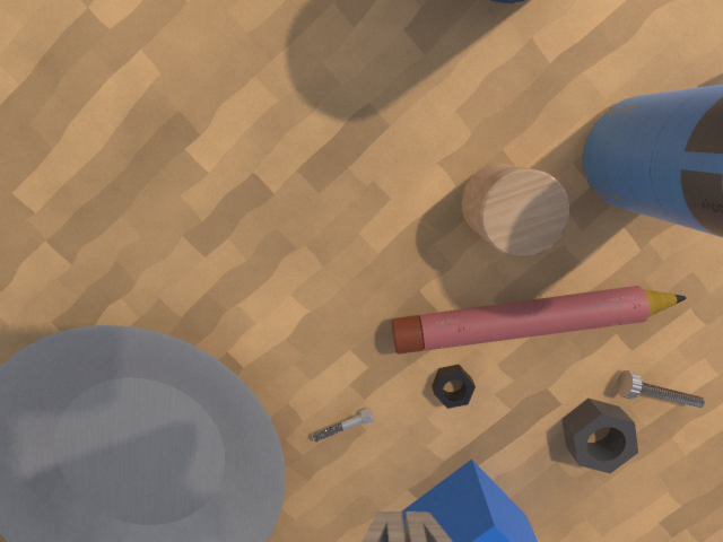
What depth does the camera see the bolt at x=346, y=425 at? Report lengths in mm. I'd estimate 282 millimetres.
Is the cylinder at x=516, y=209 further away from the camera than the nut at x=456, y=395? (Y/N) N
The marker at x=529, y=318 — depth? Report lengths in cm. Roughly 25.4 centimetres from the viewpoint.
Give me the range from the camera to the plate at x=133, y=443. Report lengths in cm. About 28.7 centimetres.
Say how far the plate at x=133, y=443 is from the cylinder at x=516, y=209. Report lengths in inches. Best guess: 9.3 inches.
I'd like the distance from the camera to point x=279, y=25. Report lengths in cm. Roughly 23.6 centimetres from the viewpoint.
